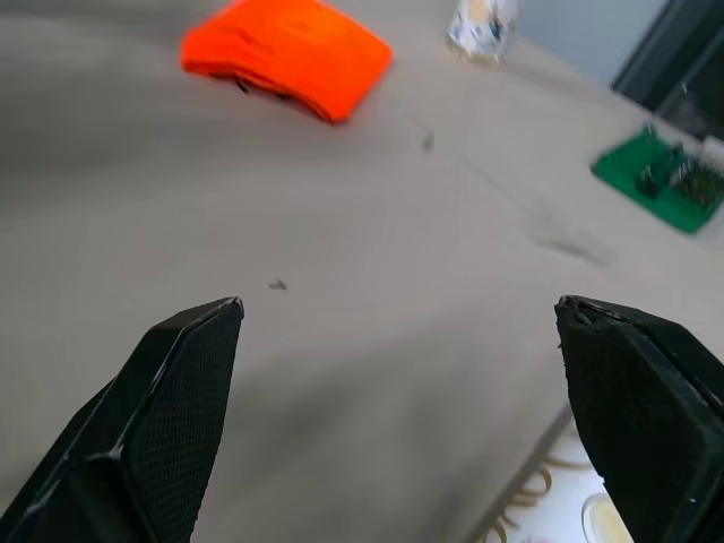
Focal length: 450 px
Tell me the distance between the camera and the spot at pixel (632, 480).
7.0 centimetres
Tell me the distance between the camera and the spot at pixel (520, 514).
17.2 centimetres
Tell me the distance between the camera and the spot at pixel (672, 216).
37.0 centimetres
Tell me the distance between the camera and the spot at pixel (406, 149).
34.7 centimetres
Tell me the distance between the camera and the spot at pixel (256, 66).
33.4 centimetres
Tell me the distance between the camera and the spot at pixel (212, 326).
8.4 centimetres
